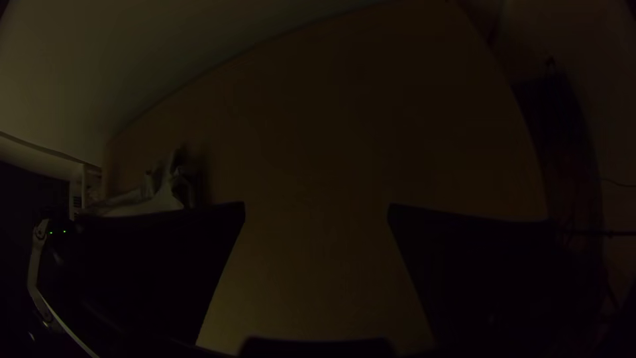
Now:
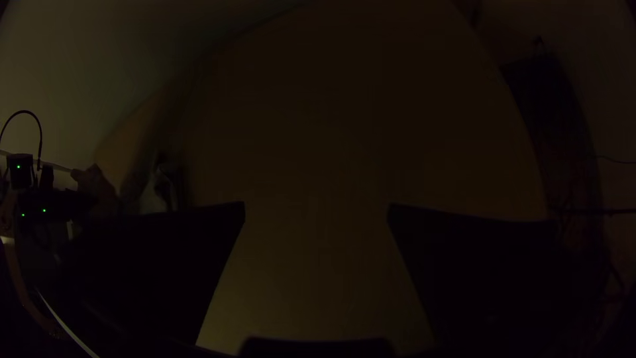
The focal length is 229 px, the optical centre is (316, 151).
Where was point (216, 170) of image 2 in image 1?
[239, 177]
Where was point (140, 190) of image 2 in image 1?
[154, 189]
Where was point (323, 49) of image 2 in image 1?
[352, 65]
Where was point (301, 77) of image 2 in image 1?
[329, 92]
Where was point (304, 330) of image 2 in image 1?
[317, 335]
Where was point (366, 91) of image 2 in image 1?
[392, 111]
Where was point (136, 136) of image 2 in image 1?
[152, 134]
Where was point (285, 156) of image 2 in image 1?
[310, 168]
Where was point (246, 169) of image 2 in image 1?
[270, 178]
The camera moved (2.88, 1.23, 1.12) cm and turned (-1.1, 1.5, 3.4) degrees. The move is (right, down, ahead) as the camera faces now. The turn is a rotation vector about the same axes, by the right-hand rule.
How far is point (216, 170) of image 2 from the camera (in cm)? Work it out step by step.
In image 1: (239, 177)
Lens distortion: too large to triangulate
Estimated depth ~ 35.7 cm
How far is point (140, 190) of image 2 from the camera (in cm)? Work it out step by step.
In image 1: (154, 189)
Lens distortion: too large to triangulate
Estimated depth ~ 41.4 cm
